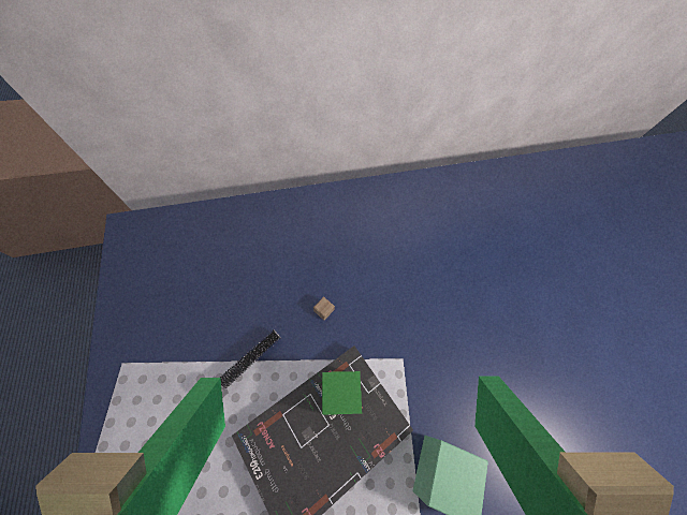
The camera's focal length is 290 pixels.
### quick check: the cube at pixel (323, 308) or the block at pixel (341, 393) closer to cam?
The block.

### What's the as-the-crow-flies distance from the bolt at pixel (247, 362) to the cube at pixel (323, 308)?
Roughly 13.3 cm.

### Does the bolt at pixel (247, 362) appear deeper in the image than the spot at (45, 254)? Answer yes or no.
No.

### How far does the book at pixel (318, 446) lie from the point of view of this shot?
Roughly 37.1 cm.

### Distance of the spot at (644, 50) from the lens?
Roughly 59.9 cm.

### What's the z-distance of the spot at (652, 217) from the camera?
Roughly 62.3 cm.

